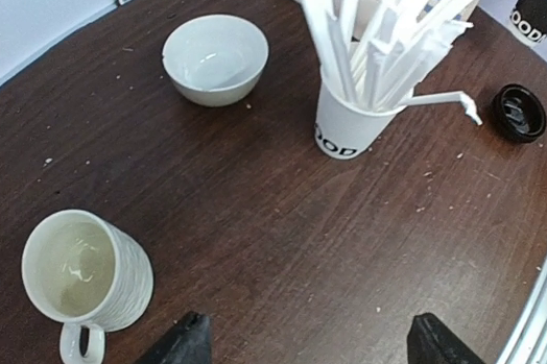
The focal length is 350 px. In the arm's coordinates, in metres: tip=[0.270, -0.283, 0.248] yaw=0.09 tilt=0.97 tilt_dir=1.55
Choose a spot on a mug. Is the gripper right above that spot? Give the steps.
Mug: pixel (87, 269)
Going straight down, the gripper lands at: (269, 337)
Gap right in the picture ≈ -0.183 m
Gap up in the picture ≈ 0.043 m
Picture right, in the arm's axes = (cos(yaw), sin(yaw)) = (cos(0.09), sin(0.09)) = (0.996, 0.090)
Picture up, in the arm's axes = (-sin(yaw), cos(yaw)) = (-0.090, 0.996)
Move = gap right × picture right + gap up × picture up = -0.183 × (0.996, 0.090) + 0.043 × (-0.090, 0.996) = (-0.186, 0.026) m
Target = tip + move = (0.270, -0.283) + (-0.186, 0.026) = (0.084, -0.257) m
Length of the move = √((-0.186)² + 0.026²) = 0.188 m
Lined up (within 0.02 m)? 0.188 ≥ 0.02, so no
